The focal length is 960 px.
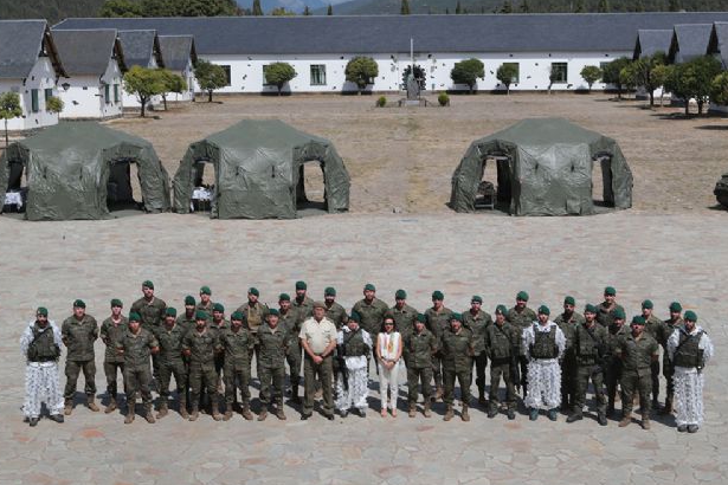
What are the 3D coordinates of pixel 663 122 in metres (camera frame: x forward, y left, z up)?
(51.09, -15.88, 6.37)

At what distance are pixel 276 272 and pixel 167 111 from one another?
46931 mm

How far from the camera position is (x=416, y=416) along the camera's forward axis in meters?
11.8

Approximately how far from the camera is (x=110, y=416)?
463 inches

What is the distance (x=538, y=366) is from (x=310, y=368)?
2.76 m

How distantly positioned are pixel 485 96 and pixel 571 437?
2718 inches

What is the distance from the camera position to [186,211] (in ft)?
84.4

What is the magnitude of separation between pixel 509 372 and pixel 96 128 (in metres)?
17.8

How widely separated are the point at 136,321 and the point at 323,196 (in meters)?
17.1

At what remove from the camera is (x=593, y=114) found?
56.4 metres

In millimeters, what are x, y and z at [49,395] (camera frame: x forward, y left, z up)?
(11525, 3770, -1835)

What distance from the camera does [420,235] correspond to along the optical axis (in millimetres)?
22473

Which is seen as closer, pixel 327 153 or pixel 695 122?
pixel 327 153

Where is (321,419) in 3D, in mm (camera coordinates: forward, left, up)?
(11755, 520, -2159)

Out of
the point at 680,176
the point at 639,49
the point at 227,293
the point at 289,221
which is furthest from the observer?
the point at 639,49

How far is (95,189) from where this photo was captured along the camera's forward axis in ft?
81.9

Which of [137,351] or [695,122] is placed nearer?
[137,351]

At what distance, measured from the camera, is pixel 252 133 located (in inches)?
1017

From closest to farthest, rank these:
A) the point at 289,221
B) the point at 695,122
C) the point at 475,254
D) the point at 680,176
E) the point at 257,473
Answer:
the point at 257,473, the point at 475,254, the point at 289,221, the point at 680,176, the point at 695,122

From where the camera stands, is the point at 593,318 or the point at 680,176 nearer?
the point at 593,318

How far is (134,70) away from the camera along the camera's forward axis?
58.8 metres

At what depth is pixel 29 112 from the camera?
47.6m

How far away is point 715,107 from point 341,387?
165ft
